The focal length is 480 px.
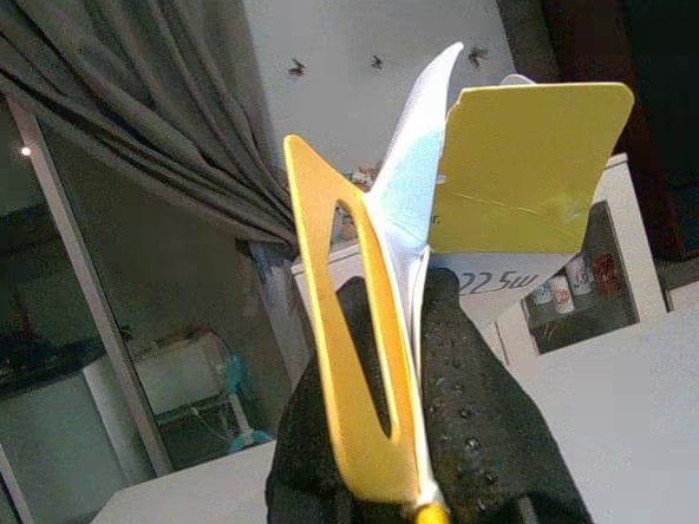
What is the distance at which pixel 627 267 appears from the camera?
0.983 meters

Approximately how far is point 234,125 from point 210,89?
0.105 m

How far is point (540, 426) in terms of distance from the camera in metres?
0.064

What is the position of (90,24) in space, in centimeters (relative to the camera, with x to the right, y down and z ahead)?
(-61.8, -56.7, 113.6)

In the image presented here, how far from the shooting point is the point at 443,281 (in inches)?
3.51

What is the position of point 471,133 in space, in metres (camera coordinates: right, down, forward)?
(0.026, -0.027, 0.102)

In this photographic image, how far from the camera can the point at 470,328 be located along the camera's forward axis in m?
0.072

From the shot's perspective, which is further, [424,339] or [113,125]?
[113,125]

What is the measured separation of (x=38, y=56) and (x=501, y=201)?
1.383 meters

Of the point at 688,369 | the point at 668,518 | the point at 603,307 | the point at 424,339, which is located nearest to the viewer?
the point at 424,339

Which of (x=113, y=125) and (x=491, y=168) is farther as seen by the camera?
(x=113, y=125)

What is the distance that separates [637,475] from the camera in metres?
0.350

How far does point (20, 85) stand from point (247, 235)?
64.4 cm

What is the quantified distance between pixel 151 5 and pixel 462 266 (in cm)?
126.3

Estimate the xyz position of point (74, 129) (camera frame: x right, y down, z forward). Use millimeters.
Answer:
(-669, -324, 1163)

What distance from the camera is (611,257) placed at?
1.009 m

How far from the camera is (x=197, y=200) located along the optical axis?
1.227m

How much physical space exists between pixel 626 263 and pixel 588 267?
84 mm

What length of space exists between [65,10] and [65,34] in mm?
69

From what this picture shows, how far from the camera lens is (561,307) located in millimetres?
1035

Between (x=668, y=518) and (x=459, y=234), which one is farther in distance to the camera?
(x=668, y=518)

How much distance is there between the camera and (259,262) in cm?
130.5

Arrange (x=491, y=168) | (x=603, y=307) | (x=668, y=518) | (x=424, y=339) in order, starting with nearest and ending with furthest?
1. (x=424, y=339)
2. (x=491, y=168)
3. (x=668, y=518)
4. (x=603, y=307)
